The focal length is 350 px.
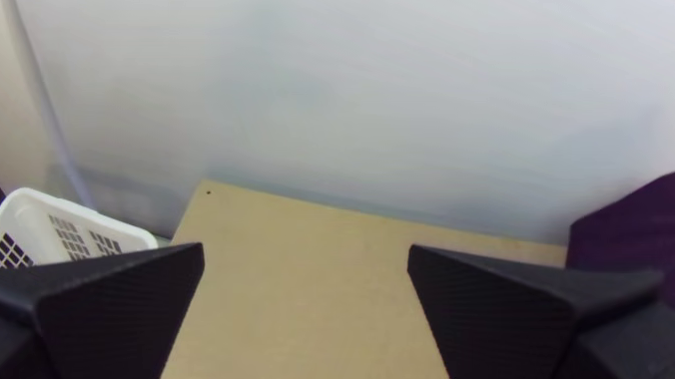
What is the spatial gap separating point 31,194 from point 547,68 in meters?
0.95

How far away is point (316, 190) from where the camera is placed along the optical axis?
65.2cm

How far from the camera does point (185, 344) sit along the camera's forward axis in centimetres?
40.2

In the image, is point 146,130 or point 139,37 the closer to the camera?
point 139,37

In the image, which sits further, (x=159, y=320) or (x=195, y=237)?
(x=195, y=237)

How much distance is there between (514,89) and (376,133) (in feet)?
0.75

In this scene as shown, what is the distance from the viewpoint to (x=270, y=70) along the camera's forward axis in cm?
47.4

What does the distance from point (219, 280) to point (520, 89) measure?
0.53 m

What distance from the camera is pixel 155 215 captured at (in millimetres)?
795

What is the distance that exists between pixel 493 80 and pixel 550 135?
0.16m

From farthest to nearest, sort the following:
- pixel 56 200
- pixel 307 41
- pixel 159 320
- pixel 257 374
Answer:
pixel 56 200 > pixel 307 41 > pixel 257 374 > pixel 159 320

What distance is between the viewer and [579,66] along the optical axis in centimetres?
40.1

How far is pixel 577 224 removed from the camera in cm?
61.8

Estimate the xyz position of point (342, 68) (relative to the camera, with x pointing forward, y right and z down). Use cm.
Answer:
(46.2, 1.0, -16.9)

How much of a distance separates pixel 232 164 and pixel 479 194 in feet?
1.55

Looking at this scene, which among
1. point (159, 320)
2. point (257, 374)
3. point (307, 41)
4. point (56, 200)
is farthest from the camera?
point (56, 200)

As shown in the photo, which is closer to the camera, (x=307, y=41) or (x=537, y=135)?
(x=307, y=41)

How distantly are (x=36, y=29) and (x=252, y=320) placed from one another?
0.65 m

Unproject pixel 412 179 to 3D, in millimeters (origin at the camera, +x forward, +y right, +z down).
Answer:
(604, 134, -18)

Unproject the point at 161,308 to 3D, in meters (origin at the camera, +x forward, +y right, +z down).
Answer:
(0.075, -0.044, 0.031)

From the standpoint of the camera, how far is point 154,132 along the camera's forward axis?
582 millimetres

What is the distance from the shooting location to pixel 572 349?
0.144 ft

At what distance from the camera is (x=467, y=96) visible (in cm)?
47.3
